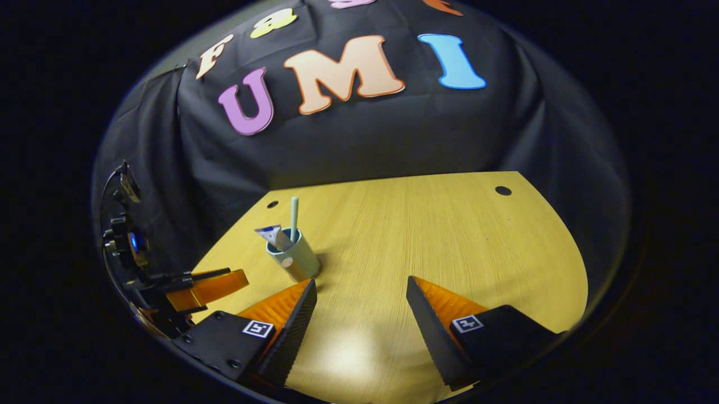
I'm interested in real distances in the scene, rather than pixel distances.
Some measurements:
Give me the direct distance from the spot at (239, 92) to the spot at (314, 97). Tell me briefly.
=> Just about 36.0 centimetres.
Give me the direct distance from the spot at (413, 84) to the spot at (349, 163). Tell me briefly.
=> Just about 39.8 centimetres.
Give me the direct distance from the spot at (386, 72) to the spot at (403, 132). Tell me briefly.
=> Just about 24.5 centimetres.
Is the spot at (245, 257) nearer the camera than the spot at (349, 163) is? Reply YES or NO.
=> YES
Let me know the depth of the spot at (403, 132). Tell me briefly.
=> Depth: 53.3 centimetres.
